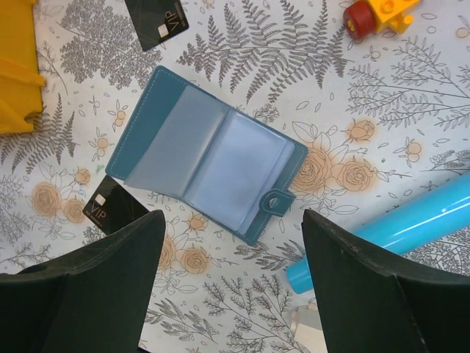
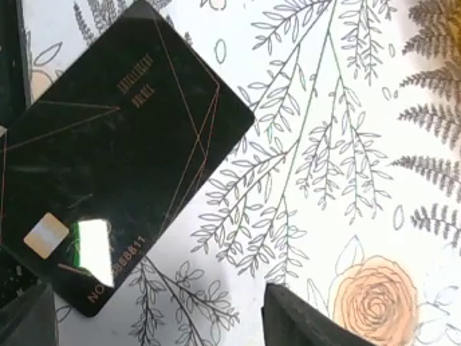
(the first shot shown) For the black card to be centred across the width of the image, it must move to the right.
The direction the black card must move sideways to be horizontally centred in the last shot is right.
